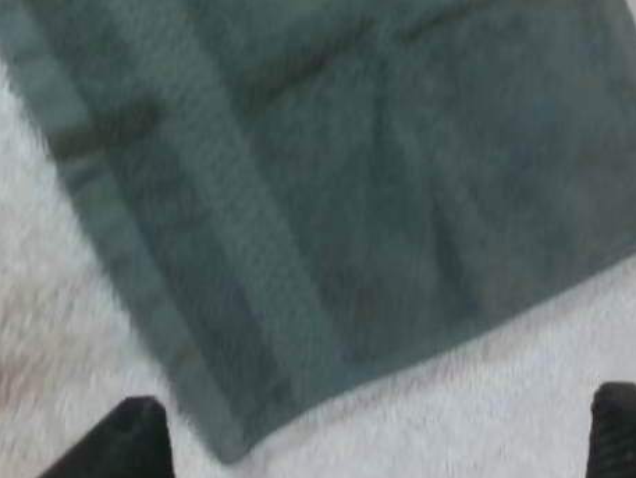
the spot at (359, 276) depth value = 36.3 cm
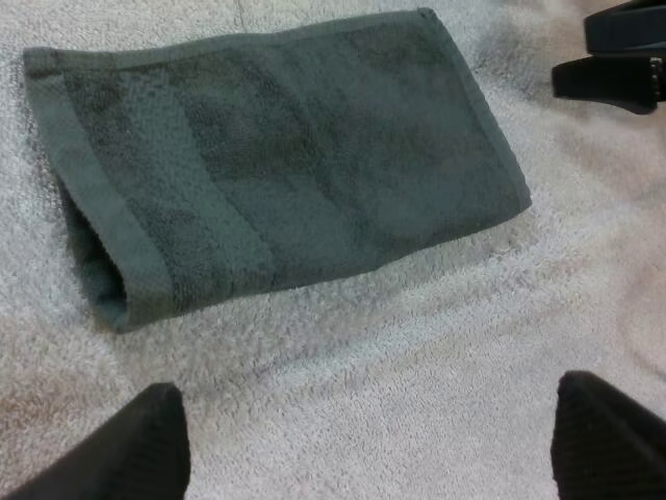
the spot at (71, 167) depth value = 28.8 cm
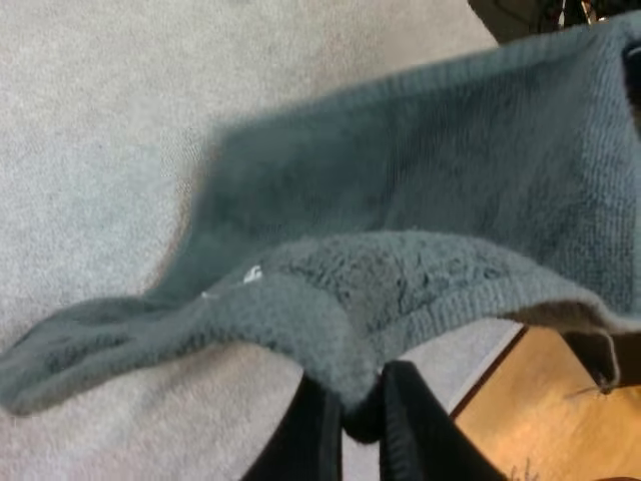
the spot at (298, 30) depth value = 51.5 cm
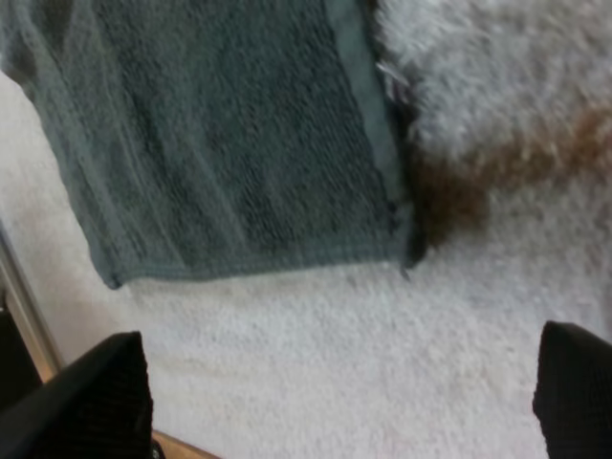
the spot at (3, 157) depth value = 45.8 cm
